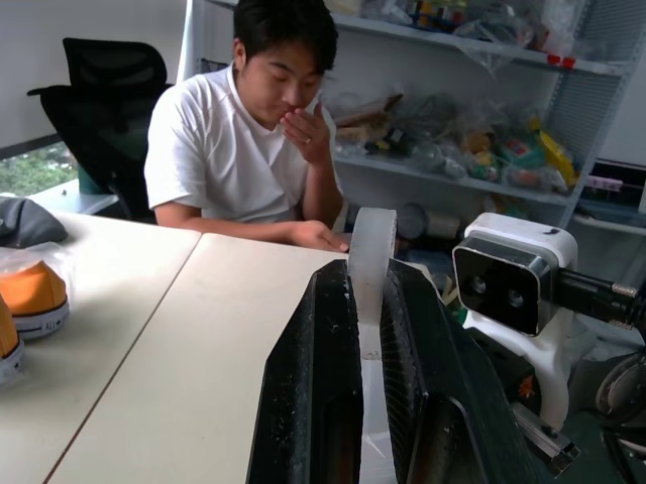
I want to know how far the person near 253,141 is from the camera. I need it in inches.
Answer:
34.2
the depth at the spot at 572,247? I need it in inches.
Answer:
6.4
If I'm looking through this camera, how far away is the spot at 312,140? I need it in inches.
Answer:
31.8
